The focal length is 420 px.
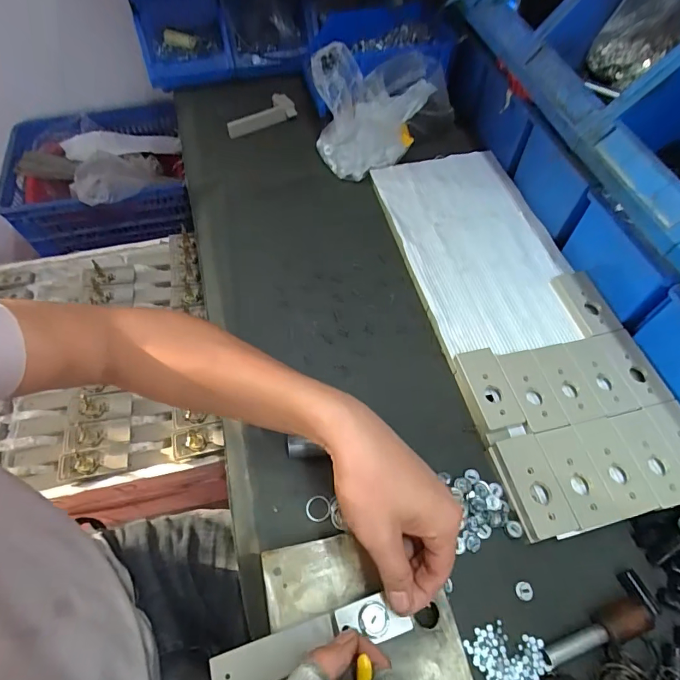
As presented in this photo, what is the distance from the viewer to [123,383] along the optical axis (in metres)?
0.360

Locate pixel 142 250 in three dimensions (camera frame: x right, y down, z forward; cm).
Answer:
(-40.6, -18.4, 86.4)

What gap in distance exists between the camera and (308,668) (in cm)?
26.8

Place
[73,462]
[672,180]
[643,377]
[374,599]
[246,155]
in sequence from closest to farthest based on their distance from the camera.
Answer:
[374,599] → [672,180] → [643,377] → [73,462] → [246,155]

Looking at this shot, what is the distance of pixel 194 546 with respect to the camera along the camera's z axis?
1.589ft

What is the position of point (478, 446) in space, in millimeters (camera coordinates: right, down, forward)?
(147, 113, 447)

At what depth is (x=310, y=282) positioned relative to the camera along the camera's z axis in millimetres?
565

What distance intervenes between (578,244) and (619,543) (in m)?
0.363

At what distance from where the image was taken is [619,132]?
16.61 inches

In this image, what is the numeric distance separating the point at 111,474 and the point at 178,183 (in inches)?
26.90

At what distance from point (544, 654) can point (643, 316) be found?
36.3 cm

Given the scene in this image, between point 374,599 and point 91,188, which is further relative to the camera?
point 91,188

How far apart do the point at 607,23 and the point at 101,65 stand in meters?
0.973

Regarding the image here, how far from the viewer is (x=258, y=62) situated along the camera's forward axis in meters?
0.758

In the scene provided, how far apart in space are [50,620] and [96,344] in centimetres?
22.6

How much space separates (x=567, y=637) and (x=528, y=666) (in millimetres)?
41

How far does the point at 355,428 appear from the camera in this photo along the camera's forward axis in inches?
10.91

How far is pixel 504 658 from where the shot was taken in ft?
1.149

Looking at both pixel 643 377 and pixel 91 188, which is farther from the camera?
pixel 91 188

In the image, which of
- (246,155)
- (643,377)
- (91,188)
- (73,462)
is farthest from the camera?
(91,188)

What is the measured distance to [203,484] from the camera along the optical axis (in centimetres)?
72.4

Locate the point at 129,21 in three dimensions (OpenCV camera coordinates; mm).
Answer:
(-368, -557, 736)
